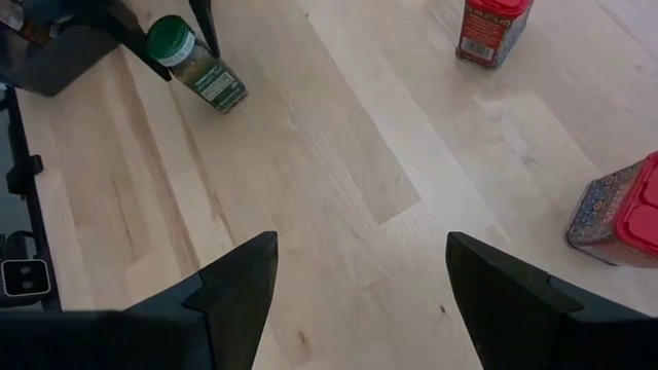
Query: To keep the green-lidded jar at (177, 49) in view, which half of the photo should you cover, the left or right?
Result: right
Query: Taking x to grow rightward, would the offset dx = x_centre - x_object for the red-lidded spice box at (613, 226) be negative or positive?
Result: negative
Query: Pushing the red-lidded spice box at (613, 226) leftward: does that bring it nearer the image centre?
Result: yes
